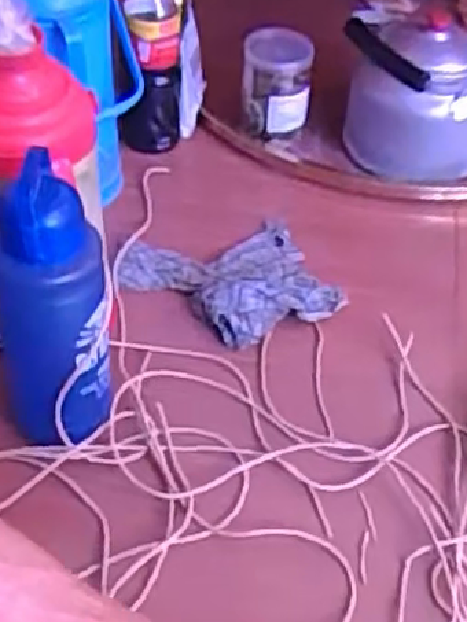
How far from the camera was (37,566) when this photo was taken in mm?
327

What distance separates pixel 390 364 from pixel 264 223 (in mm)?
262

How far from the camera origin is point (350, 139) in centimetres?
130.4

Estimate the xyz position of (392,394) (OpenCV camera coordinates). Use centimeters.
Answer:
(18.4, 9.7, 103.6)

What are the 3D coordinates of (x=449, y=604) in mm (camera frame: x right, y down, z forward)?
(209, 284, 855)

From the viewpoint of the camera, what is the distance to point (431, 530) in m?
0.897

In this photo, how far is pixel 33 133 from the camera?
33.84 inches

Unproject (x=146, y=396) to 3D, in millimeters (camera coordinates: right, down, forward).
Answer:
(-94, 94, 994)

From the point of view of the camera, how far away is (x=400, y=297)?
3.917ft

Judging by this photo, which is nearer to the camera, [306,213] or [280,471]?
[280,471]

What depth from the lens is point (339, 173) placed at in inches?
50.31

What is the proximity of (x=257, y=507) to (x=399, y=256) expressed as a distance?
457mm

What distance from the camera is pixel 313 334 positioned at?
1.083 m

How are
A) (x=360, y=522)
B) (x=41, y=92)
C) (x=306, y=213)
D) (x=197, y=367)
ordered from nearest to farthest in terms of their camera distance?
(x=41, y=92), (x=360, y=522), (x=197, y=367), (x=306, y=213)

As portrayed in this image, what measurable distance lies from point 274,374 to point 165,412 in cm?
13.7

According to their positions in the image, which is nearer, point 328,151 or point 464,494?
point 464,494

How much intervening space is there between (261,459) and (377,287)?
1.187 ft

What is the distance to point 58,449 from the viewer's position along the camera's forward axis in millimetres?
931

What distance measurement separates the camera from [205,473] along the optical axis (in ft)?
3.126

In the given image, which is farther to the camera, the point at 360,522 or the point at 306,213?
the point at 306,213

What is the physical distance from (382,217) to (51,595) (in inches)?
39.25

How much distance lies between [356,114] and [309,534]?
2.057 feet

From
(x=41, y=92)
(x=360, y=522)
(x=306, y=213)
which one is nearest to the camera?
(x=41, y=92)
